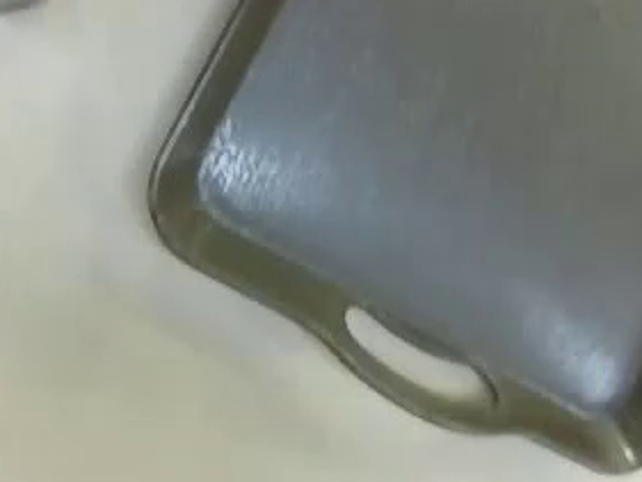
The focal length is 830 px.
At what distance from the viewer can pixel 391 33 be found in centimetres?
34.7

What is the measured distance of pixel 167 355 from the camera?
13.37 inches

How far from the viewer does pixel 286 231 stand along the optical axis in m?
0.346

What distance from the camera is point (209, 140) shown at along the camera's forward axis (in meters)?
0.330

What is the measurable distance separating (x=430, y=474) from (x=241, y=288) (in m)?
0.141

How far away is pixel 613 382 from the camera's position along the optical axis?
40.7cm

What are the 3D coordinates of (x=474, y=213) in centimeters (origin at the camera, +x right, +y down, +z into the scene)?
(6.9, -1.3, 37.0)

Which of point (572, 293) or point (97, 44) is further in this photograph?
point (572, 293)

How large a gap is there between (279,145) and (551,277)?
146 millimetres

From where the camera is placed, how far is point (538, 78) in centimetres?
37.0

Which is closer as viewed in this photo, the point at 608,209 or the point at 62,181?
the point at 62,181

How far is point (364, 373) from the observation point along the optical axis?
0.330m

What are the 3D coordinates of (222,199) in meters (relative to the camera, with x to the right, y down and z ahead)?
(-0.040, -0.017, 0.336)

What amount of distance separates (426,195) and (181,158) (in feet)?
0.361

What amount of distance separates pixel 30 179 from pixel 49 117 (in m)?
0.026

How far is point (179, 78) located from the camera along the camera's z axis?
326mm

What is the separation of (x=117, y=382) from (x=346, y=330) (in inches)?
3.86

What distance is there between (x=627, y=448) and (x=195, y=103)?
27.1cm

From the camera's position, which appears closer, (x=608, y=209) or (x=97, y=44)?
(x=97, y=44)

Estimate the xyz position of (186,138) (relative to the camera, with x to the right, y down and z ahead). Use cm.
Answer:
(-5.0, -3.9, 31.0)

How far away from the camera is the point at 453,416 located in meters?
0.345
